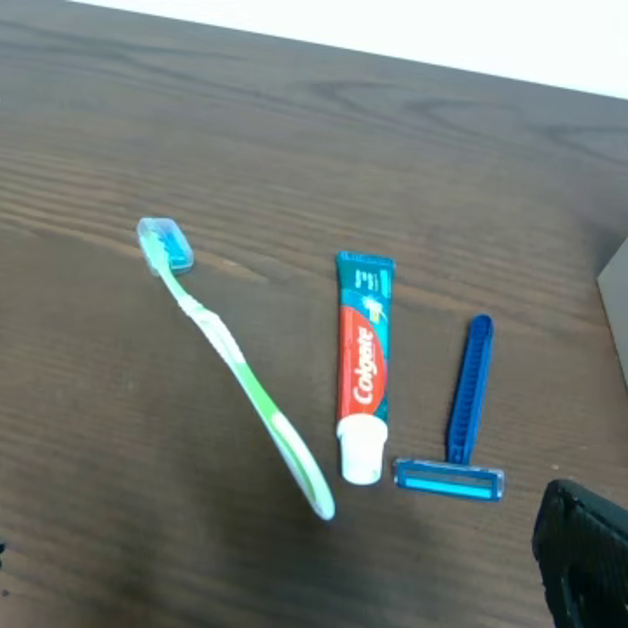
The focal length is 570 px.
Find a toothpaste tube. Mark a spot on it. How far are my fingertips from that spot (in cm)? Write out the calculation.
Where the fingertips would meet: pixel (249, 515), depth ≈ 9.5 cm
Toothpaste tube: pixel (365, 271), depth ≈ 31.7 cm
Ahead = object depth - fingertip depth = 31.7 - 9.5 = 22.2 cm
Right of the fingertips ≈ 6.2 cm
Down from the fingertips ≈ -5.8 cm
Total distance = √(ahead² + right² + down²) = √(22.2² + 6.2² + (-5.8)²) = 23.8 cm
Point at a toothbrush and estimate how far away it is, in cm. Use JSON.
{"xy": [164, 243], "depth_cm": 31.8}
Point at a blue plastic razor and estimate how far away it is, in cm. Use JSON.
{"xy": [450, 478], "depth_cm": 24.2}
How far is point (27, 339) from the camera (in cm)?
27.8
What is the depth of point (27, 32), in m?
0.51
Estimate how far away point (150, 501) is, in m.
0.23
